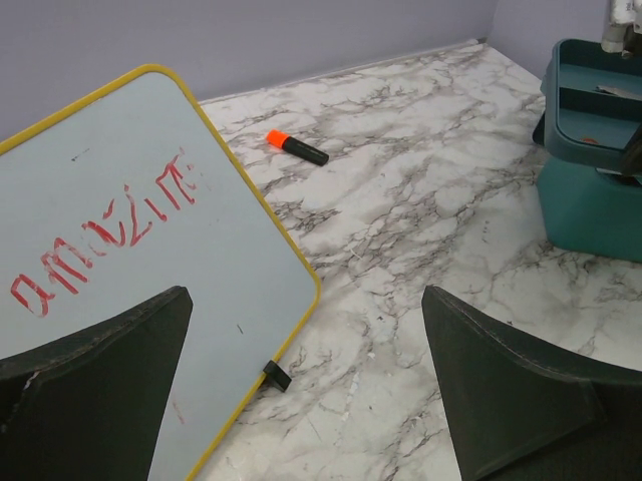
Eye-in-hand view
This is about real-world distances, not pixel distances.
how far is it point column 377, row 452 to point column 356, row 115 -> Approx. 53.5 centimetres
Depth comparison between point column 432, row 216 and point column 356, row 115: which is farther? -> Point column 356, row 115
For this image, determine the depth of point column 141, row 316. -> Approx. 11.2 centimetres
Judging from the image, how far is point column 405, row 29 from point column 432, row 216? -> Approx. 48.2 centimetres
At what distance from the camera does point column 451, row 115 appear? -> Approx. 70.9 centimetres
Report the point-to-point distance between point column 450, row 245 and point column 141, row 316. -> Approx. 47.0 centimetres
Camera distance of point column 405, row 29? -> Approx. 81.0 centimetres
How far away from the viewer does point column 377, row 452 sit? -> Approx. 36.8 centimetres
